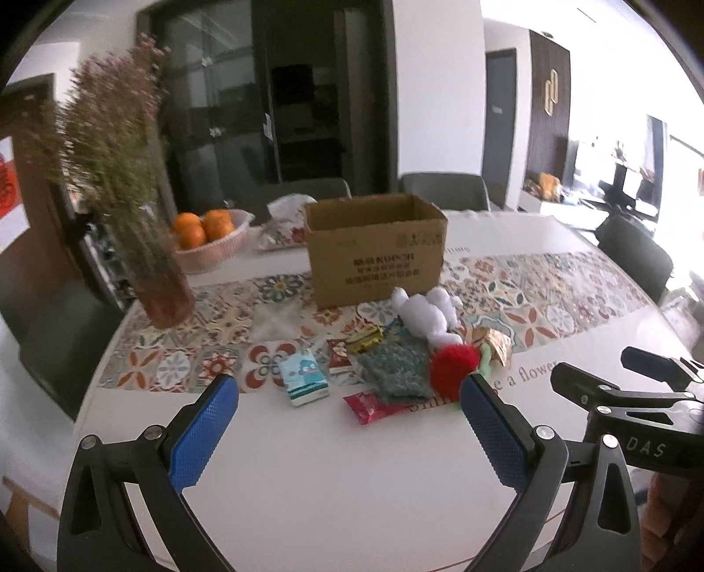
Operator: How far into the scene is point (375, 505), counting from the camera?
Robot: 9.3 inches
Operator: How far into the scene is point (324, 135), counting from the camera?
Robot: 84.8 inches
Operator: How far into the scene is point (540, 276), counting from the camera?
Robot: 21.3 inches
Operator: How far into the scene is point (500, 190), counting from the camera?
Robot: 111.0 inches
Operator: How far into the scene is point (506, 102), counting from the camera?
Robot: 85.2 inches
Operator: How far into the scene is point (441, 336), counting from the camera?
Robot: 15.0 inches
